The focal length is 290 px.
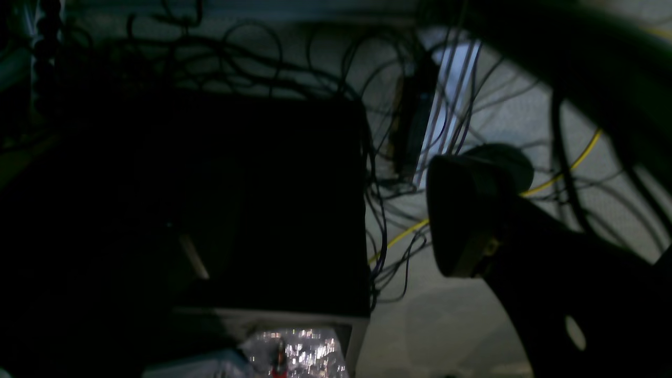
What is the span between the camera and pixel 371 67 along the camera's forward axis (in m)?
0.263

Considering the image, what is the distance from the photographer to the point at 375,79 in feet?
0.877

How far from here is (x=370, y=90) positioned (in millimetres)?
274
